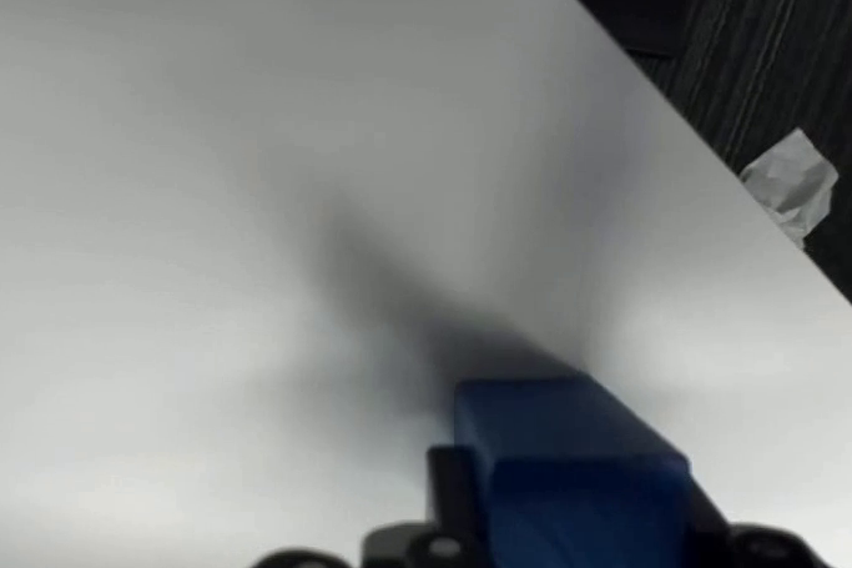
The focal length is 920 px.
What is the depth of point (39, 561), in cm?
19.9
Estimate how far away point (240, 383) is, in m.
0.191
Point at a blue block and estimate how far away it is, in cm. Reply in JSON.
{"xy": [581, 474], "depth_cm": 14.2}
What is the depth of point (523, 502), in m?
0.142
